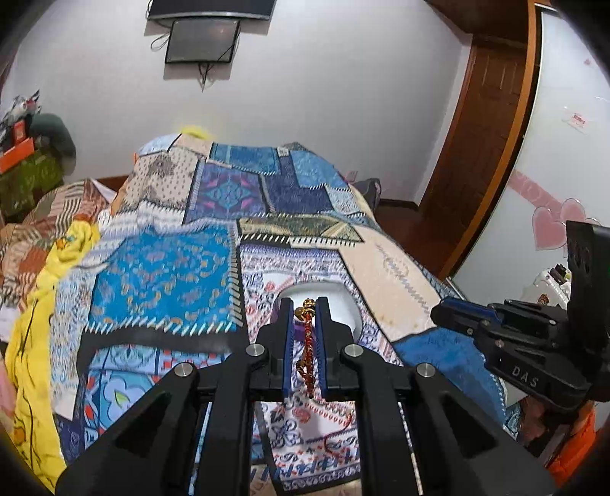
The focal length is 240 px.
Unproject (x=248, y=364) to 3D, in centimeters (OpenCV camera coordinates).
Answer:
(-2.0, 4.0, 7.1)

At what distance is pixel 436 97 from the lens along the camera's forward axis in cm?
149.4

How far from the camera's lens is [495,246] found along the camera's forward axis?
3.013 ft

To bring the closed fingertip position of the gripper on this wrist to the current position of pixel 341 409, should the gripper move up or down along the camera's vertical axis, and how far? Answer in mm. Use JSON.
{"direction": "down", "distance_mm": 120}

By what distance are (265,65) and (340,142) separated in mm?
771

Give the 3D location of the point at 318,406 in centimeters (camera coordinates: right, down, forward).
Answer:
(1.2, 15.0, 18.1)

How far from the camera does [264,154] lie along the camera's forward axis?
0.830 m

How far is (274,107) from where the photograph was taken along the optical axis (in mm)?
1277

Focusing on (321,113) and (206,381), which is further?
(321,113)

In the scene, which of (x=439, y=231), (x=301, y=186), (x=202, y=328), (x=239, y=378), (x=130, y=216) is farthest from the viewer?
(x=439, y=231)

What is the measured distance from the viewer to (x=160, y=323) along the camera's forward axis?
209mm

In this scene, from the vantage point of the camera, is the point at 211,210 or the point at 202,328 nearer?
the point at 202,328

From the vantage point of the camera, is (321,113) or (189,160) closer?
(189,160)

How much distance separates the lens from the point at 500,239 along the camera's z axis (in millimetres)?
886

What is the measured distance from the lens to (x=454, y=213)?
5.582ft

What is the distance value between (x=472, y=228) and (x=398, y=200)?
1.170 m

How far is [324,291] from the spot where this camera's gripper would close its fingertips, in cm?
15.4

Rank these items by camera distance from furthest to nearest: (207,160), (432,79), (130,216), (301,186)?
(432,79), (301,186), (207,160), (130,216)

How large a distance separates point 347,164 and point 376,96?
23.20 inches

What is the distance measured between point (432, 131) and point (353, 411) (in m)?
2.242

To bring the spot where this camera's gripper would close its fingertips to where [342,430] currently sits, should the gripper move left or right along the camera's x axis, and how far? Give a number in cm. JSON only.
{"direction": "right", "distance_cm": 3.3}

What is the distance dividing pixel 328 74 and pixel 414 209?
154.7 cm

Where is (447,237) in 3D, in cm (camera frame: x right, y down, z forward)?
(122.9, -7.0, 177.8)

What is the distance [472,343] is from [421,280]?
16.0 cm

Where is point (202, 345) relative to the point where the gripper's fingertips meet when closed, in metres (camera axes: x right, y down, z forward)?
(-0.106, 0.067, 0.078)

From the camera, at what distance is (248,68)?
1.059 m

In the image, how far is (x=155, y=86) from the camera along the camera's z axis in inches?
36.01
